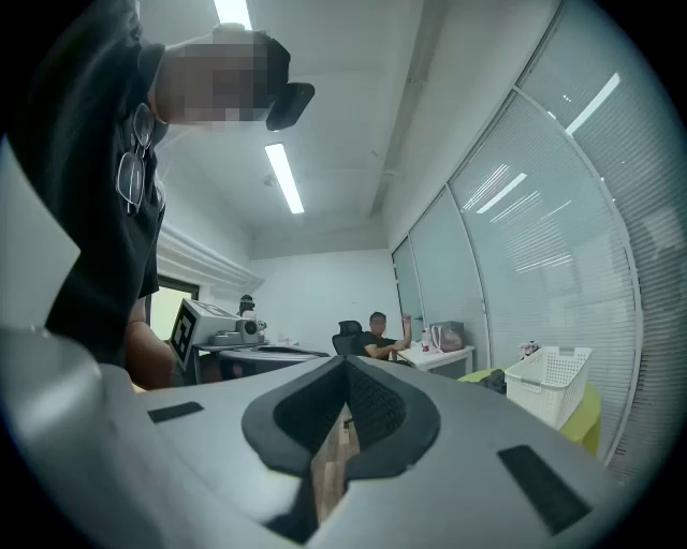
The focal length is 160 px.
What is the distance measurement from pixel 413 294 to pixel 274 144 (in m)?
2.624

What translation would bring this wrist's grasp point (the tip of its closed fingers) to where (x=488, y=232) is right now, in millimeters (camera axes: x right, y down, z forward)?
(1107, -390, 880)

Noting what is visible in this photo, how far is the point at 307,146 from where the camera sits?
1.871m

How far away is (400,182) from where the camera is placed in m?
2.334

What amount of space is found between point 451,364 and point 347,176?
3.033 meters

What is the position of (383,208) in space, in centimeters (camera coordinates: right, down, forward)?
(82.8, -147.6, 334.9)

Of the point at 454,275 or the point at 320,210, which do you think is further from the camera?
the point at 320,210

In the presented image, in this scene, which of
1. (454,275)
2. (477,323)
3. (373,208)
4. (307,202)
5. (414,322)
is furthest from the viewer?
(373,208)

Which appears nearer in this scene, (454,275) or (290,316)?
(454,275)

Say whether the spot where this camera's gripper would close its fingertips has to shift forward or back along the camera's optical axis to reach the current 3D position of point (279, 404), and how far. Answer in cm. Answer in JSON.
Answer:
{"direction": "back", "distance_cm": 4.6}

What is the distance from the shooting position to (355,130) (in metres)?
1.717

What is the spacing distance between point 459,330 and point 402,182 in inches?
88.29

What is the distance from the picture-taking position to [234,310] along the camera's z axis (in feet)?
8.770

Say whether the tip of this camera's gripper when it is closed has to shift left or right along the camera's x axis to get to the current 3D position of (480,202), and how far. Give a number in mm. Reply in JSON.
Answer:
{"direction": "right", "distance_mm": 1081}

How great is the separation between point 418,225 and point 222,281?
10.242ft

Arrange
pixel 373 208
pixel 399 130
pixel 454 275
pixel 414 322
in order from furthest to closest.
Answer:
pixel 373 208
pixel 414 322
pixel 399 130
pixel 454 275

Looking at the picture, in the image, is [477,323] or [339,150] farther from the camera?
[339,150]

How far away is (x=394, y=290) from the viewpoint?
3.159m

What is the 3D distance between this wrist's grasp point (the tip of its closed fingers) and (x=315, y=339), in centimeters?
313.3

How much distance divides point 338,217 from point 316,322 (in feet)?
7.599

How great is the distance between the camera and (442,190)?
4.712 feet

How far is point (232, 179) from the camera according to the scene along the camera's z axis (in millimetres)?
2056

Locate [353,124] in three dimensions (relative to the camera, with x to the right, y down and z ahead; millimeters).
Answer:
(100, -1948, 1639)

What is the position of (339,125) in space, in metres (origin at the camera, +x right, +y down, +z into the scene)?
(-0.079, -1.929, 1.642)

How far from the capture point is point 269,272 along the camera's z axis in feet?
10.593

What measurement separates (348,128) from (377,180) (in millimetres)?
979

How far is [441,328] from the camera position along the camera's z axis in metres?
1.279
